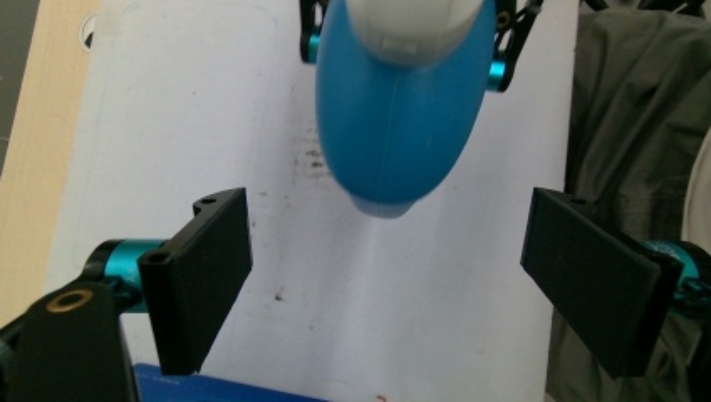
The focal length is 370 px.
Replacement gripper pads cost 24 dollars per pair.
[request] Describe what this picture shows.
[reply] A blue bottle-like object with a whitish top is seen over a stained white surface, with black gripper pads on either side and dark fabric at the right.
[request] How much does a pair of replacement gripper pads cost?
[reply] A pair costs 24 dollars.
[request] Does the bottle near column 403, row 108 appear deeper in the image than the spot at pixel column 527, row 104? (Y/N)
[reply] N
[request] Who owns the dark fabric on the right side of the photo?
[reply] Can't tell from the photo.
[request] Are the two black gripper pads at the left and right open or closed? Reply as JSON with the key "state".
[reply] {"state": "open"}
